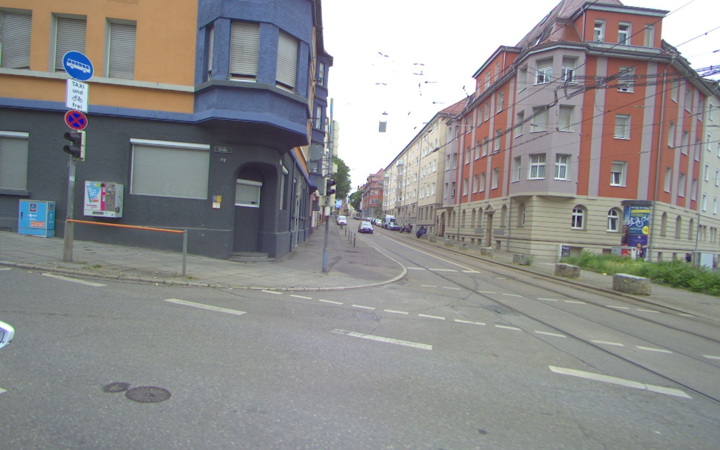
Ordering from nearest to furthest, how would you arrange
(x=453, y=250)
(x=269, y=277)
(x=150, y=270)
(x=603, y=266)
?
(x=150, y=270), (x=269, y=277), (x=603, y=266), (x=453, y=250)

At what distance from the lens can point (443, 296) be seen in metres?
9.69

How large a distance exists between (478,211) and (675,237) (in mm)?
15464

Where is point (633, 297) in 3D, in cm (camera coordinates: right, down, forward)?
(848, 186, 1156)

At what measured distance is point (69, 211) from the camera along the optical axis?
11225mm

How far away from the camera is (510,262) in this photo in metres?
21.1

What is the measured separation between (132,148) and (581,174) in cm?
2763

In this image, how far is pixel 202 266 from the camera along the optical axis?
33.9 feet

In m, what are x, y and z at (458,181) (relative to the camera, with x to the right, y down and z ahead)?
(11.35, -6.05, 43.48)

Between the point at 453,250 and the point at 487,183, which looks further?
the point at 487,183

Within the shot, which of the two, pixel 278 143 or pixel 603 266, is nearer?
pixel 278 143

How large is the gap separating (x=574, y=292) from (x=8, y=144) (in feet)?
61.2

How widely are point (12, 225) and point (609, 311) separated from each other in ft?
56.7

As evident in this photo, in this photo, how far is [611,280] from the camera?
15427mm

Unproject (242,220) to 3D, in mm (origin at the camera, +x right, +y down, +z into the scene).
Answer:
(-4150, -478, 12891)

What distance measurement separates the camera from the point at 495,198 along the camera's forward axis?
33016 millimetres

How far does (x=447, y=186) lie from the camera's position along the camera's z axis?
151 ft

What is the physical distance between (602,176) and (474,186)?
12.8m

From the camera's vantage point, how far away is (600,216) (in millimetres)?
26906

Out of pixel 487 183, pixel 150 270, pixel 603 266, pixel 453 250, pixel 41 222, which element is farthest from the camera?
pixel 487 183

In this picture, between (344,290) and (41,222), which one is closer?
(344,290)

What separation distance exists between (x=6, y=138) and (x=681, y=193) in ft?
138

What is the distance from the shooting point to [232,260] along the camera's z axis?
1194 cm
